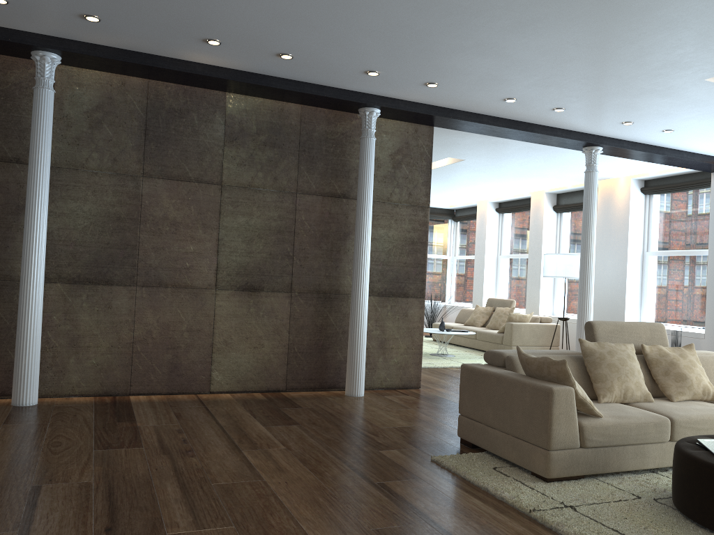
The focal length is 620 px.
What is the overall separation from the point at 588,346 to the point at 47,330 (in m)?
4.45

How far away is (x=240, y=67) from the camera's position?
5.51 meters

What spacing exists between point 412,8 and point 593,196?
4.15 metres

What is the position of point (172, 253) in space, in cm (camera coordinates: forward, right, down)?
(576, -172, -13)

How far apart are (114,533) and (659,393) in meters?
3.91

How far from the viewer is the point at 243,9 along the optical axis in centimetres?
428

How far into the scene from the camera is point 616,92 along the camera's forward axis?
5.66 meters

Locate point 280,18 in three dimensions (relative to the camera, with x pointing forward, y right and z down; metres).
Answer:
(4.40, -0.54, -1.77)

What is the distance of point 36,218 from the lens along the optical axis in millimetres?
5051

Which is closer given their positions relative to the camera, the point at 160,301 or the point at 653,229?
the point at 160,301

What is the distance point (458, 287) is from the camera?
14.9 metres

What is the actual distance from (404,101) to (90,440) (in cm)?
419

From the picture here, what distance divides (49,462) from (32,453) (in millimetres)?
228

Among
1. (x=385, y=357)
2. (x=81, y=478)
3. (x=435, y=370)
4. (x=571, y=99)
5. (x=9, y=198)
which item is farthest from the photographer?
(x=435, y=370)

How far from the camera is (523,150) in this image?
26.9 ft

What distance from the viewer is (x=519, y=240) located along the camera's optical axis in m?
12.9

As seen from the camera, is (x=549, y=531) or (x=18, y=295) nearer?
(x=549, y=531)

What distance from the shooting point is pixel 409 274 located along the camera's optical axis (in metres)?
6.74

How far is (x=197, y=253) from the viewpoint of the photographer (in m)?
5.85

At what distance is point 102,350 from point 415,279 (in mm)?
3219

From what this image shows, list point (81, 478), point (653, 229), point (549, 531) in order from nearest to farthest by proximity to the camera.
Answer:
point (549, 531), point (81, 478), point (653, 229)

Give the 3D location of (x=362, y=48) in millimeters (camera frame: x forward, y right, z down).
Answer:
(4892, 41, -1735)

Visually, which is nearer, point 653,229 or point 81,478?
point 81,478
